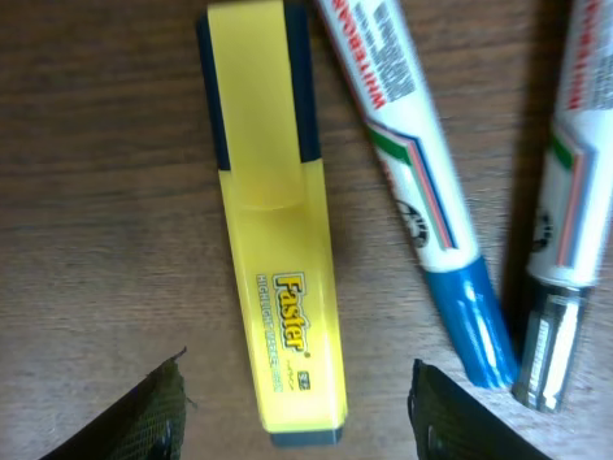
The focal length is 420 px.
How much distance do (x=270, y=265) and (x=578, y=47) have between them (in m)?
0.09

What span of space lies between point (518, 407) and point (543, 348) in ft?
0.11

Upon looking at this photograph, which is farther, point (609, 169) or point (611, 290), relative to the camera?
point (611, 290)

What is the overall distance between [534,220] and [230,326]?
0.09 meters

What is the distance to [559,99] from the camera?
0.10m

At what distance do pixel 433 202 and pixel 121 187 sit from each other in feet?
0.27

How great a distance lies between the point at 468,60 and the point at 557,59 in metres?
0.02

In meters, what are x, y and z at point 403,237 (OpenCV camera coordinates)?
(0.027, 0.002, 0.116)

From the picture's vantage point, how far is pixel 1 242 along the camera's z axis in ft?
0.39

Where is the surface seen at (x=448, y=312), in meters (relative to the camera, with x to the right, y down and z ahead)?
(0.037, 0.022, 0.112)

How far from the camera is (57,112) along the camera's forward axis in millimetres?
107

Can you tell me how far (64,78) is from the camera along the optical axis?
4.10 inches

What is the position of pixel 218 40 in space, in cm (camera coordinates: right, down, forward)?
(-1.8, -3.9, 8.6)

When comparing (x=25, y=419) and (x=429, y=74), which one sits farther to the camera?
(x=25, y=419)

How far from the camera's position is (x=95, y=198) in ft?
0.37

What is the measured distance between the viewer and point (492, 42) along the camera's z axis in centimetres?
10.1

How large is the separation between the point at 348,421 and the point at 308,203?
0.259 ft

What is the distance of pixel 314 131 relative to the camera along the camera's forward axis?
96 mm

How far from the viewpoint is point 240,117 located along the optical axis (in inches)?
3.59

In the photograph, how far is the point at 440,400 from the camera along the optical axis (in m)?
0.08

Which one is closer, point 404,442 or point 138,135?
point 138,135
